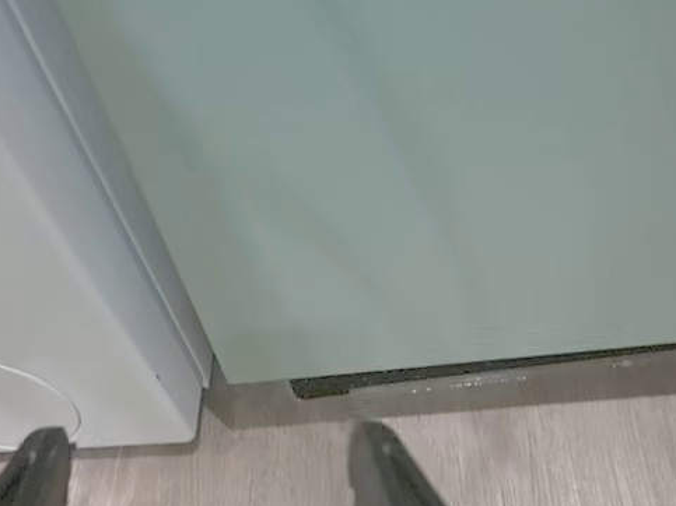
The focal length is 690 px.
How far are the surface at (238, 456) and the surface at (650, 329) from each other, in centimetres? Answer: 23.4
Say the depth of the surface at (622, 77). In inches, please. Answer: 8.8
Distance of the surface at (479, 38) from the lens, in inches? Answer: 8.3
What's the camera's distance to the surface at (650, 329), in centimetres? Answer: 32.8
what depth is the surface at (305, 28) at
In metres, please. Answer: 0.202
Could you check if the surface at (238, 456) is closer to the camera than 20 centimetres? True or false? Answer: false
